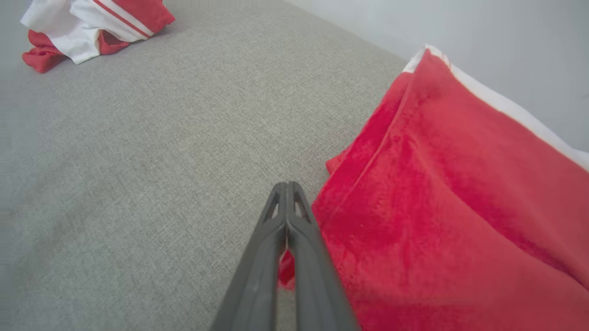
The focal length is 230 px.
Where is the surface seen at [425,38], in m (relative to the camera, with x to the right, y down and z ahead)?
(0.214, -0.236, 0.361)

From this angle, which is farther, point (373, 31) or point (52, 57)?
point (373, 31)

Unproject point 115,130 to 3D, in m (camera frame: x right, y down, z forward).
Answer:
(-0.158, -0.046, 0.194)

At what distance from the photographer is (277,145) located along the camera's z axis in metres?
0.178

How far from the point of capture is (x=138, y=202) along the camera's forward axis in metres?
0.160

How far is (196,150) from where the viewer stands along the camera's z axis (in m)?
0.178

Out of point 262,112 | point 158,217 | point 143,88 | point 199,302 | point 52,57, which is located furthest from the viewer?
point 52,57

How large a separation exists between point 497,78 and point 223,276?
0.447m

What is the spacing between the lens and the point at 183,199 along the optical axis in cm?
15.8

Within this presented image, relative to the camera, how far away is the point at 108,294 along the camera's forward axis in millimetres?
134

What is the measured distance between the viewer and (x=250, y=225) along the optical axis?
14.8cm

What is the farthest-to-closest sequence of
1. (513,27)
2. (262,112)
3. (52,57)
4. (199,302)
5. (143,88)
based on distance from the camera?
(513,27) → (52,57) → (143,88) → (262,112) → (199,302)

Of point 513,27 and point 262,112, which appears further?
point 513,27

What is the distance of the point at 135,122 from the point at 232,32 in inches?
6.40

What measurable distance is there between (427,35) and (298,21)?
0.222 meters

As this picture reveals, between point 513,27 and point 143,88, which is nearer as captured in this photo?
point 143,88

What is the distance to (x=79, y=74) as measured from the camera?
241mm

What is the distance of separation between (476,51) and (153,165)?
448mm

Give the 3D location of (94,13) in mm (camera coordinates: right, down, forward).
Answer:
(-219, -184, 231)

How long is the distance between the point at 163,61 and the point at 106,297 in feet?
0.757

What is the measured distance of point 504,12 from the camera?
0.275m

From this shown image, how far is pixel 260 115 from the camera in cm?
19.4

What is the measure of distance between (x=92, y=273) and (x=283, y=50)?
0.260 metres
